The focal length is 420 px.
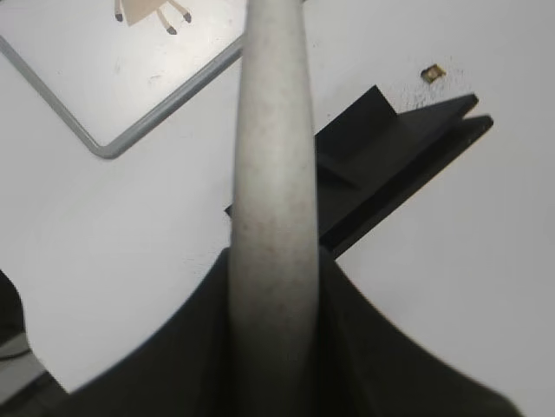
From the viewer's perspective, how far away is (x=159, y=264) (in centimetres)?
34.3

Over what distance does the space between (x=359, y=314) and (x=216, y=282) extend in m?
0.034

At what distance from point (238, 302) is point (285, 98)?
1.78 inches

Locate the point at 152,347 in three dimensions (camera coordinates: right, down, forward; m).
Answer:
(-0.022, 0.026, 0.073)

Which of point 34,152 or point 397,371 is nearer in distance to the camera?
point 397,371

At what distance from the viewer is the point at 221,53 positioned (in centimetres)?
32.7

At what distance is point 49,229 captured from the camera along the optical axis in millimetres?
332

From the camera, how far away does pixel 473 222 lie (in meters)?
0.365

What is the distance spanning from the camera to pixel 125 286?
1.123 ft

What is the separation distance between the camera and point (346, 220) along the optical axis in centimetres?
24.3

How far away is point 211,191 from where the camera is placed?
34.2cm

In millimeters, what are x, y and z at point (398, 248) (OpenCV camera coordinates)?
(101, 47, 361)

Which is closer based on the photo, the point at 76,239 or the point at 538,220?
the point at 76,239

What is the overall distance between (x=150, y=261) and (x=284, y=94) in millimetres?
280

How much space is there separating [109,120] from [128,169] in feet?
0.130

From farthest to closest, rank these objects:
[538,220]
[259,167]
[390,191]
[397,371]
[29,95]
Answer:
[538,220] > [29,95] > [390,191] > [259,167] > [397,371]

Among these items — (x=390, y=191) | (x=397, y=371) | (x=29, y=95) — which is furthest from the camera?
(x=29, y=95)

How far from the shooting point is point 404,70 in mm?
345

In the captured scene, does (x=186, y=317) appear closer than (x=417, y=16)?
Yes

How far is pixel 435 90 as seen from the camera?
0.349 metres

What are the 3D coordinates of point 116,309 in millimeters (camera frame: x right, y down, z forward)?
(-130, 94, 343)

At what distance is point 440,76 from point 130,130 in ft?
0.813

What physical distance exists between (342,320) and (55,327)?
1.088ft
